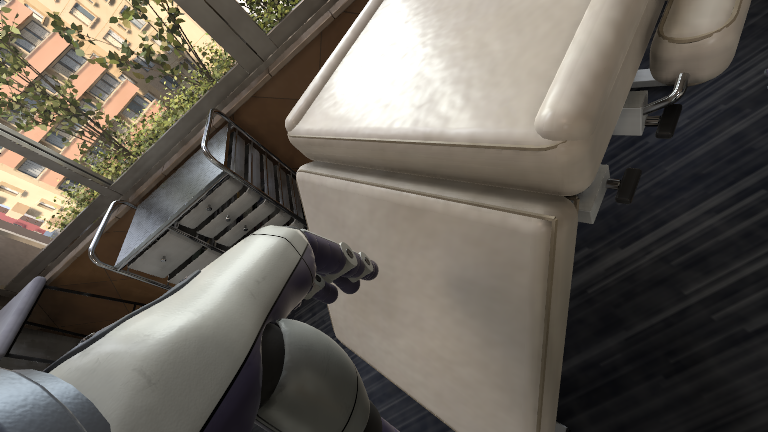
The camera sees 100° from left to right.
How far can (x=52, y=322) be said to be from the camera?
172.1 centimetres

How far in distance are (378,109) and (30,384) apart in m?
0.529

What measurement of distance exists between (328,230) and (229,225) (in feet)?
2.481

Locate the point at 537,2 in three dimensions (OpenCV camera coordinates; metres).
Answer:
(0.212, -0.294, 0.448)

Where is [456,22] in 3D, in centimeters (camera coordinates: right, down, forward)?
(12.1, -32.2, 54.0)

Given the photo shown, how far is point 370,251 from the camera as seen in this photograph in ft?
2.046

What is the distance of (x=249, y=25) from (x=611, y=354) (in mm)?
1475

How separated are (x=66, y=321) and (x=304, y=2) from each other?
2.032 meters

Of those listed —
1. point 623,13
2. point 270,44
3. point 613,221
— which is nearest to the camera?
point 623,13

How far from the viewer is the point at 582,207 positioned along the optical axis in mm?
424

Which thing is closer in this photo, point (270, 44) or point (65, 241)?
point (270, 44)

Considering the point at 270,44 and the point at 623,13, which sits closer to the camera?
the point at 623,13

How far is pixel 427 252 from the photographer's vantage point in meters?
0.507

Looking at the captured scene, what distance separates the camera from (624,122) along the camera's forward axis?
1.452 feet

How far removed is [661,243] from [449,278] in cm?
61.0

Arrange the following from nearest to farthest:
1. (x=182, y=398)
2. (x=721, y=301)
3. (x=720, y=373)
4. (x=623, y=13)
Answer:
(x=182, y=398), (x=623, y=13), (x=720, y=373), (x=721, y=301)

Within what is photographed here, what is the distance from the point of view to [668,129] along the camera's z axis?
415mm

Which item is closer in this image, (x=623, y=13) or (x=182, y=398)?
(x=182, y=398)

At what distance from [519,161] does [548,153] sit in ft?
0.110

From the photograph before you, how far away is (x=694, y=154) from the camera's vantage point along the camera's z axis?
0.814 meters

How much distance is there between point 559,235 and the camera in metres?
0.361

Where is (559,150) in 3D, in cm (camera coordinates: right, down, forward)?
(17.6, -6.6, 32.5)

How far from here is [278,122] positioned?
1.367 meters
